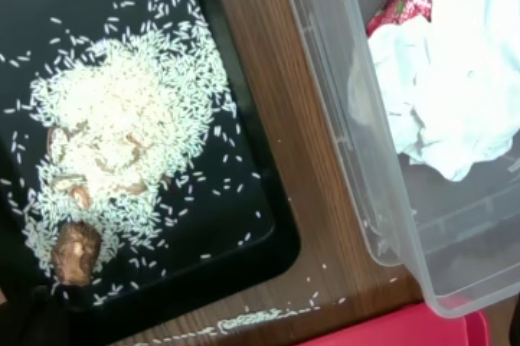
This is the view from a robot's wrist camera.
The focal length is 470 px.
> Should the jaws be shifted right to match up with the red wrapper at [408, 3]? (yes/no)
yes
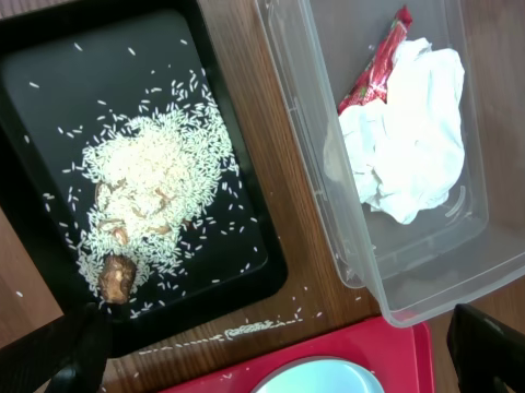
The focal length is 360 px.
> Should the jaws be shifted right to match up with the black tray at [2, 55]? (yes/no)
no
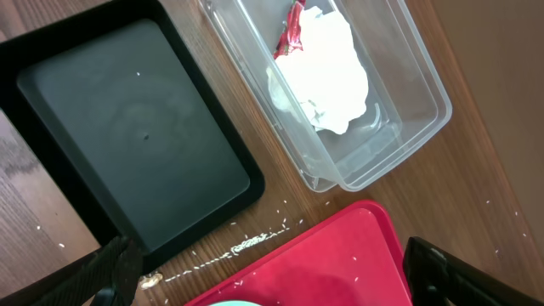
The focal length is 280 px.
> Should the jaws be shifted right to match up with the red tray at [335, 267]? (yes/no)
yes
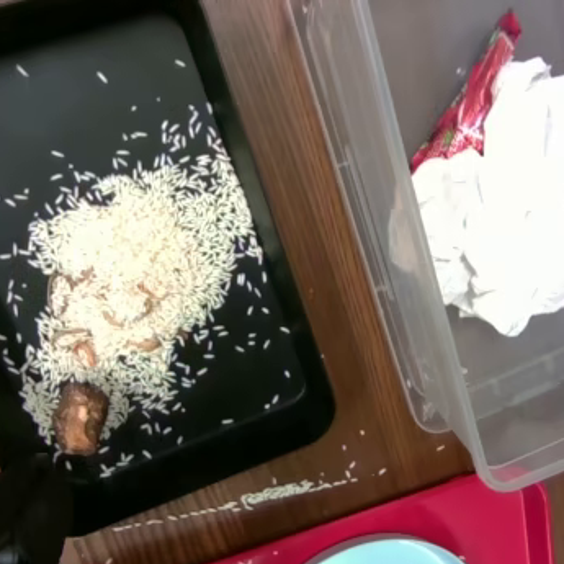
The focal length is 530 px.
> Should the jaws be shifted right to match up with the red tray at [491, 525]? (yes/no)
yes
